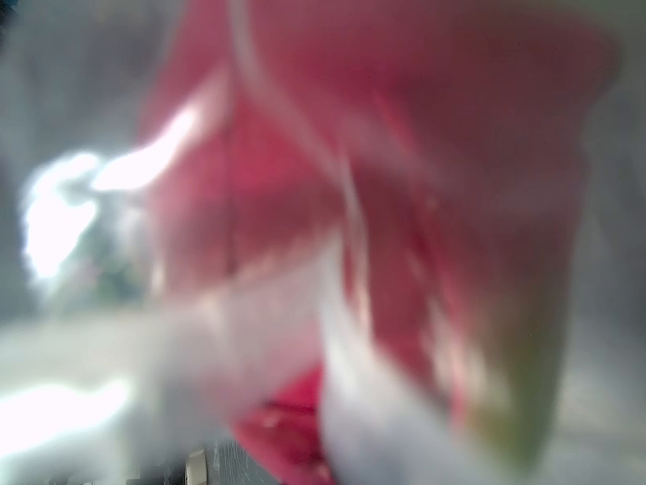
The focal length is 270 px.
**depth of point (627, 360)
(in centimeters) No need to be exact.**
about 11 cm

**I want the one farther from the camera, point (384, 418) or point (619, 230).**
point (384, 418)

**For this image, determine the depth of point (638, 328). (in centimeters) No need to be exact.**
about 11 cm

